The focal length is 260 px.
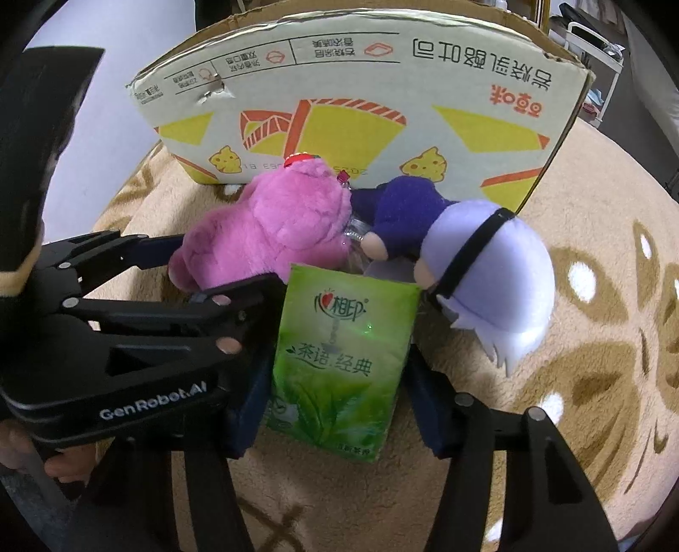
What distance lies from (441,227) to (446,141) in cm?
4.6

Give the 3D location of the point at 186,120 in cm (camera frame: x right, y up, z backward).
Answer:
(-9.2, 9.8, -11.7)

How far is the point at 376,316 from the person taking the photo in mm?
94

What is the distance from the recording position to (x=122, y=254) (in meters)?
0.108

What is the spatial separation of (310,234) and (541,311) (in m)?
0.103

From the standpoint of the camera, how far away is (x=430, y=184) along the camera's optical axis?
0.112 metres

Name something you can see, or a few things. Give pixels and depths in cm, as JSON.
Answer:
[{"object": "purple-haired doll", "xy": [492, 263], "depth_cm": 7.9}, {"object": "pink plush toy", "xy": [272, 229], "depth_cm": 11.8}, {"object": "tall box wall", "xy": [361, 85], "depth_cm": 8.7}, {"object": "green tissue pack", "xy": [340, 353], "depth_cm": 9.5}]

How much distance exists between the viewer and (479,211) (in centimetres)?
8.8

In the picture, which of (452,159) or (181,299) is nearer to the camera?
(452,159)

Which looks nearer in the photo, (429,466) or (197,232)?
(429,466)

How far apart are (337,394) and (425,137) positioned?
0.119 metres

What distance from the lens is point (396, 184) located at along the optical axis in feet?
0.361

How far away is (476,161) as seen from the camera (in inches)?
4.22

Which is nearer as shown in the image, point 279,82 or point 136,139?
point 279,82

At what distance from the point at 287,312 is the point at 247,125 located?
105 millimetres

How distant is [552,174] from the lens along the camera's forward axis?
0.487ft

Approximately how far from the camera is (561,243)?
127 mm

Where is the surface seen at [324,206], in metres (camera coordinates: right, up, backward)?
(-0.006, 0.035, -0.117)
